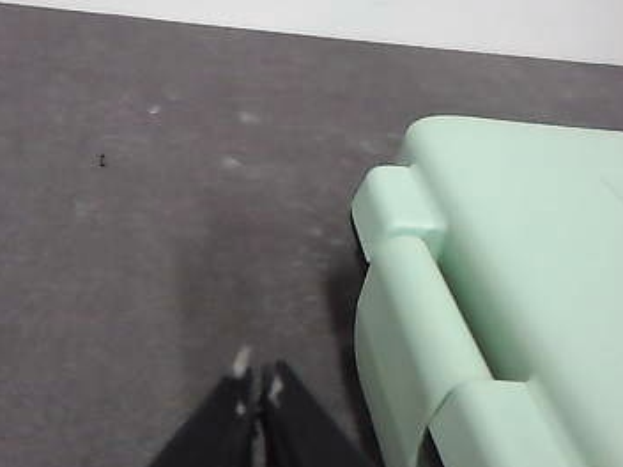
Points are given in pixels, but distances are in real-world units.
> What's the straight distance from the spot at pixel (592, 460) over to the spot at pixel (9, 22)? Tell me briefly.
Around 570 mm, point to point.
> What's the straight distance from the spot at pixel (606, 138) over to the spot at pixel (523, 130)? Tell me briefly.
Around 38 mm, point to point.
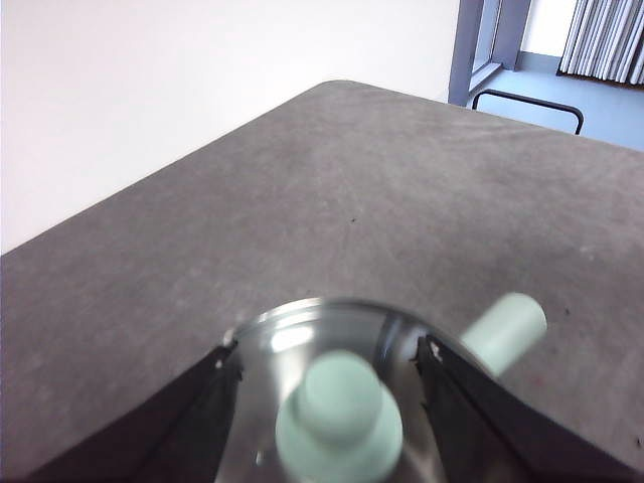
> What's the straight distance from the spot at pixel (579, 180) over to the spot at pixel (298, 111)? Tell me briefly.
Around 453 mm, point to point.
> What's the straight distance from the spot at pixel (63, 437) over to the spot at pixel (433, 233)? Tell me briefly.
Around 405 mm, point to point.
